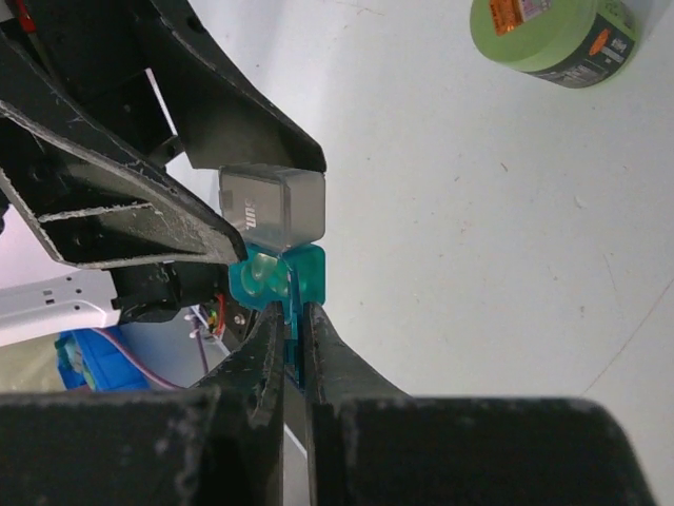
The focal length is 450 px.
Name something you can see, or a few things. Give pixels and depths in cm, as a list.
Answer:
- small pill box (275, 237): 16.1 cm

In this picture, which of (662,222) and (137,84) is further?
(662,222)

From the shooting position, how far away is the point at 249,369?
0.281 ft

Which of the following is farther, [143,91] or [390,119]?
[390,119]

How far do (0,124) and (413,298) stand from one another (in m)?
0.327

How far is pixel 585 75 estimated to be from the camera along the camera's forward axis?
262 mm

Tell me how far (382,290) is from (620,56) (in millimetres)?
245

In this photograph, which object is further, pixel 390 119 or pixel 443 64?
pixel 390 119

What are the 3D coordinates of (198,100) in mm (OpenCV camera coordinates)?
(-60, -66, 192)

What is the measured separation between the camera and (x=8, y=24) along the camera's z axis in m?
0.145

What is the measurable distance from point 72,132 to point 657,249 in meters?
0.310

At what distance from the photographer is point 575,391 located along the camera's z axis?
0.322 m

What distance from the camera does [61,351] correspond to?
95.0 cm

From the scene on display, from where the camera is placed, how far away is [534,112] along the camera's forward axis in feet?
1.041

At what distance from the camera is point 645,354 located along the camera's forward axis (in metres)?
0.292

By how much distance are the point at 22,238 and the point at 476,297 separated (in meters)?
0.728

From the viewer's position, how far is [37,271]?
73.8 cm

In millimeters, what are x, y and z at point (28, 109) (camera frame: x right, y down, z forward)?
(-95, -45, 132)
